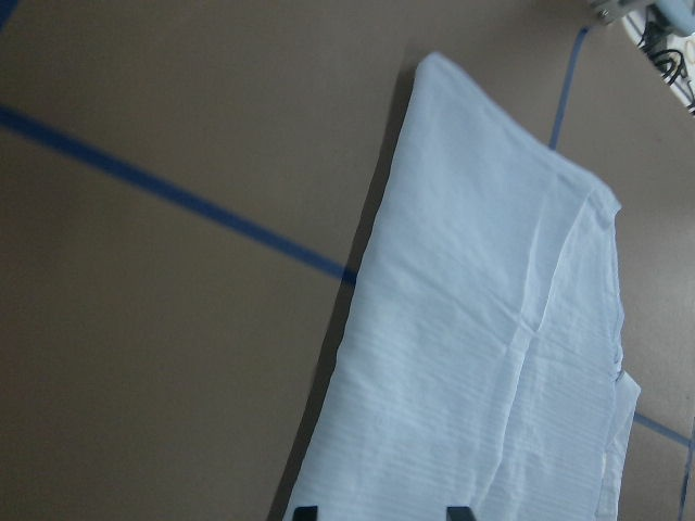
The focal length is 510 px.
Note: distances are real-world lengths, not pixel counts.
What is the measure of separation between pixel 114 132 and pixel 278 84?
0.102 metres

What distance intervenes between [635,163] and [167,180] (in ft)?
1.670

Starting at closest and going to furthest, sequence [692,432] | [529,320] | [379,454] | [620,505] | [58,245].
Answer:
[58,245]
[379,454]
[529,320]
[620,505]
[692,432]

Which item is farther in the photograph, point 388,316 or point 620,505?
point 620,505

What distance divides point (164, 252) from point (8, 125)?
0.293 feet

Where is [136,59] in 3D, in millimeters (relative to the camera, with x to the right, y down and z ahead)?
(-109, -106, 260)

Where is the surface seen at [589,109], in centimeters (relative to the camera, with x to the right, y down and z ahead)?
(24.1, -15.4, 50.4)

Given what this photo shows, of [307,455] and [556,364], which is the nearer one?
[307,455]

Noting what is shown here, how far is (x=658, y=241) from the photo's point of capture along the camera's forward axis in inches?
22.99

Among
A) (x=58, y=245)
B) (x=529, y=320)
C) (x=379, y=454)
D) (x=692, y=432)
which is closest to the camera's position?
(x=58, y=245)

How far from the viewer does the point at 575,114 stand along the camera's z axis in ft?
1.606

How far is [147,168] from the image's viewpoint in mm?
262

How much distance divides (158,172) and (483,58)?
285mm

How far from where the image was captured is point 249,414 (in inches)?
11.43

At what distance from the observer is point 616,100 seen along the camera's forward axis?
0.535m

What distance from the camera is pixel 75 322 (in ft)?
0.788

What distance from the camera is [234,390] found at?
0.285 metres

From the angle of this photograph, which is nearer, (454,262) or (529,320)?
(454,262)

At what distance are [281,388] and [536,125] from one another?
326 mm

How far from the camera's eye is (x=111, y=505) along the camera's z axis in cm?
24.7

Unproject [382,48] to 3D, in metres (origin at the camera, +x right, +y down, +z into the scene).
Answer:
(0.024, -0.151, 0.354)

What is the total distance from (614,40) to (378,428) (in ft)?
1.569

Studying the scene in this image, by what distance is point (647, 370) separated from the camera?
0.563m
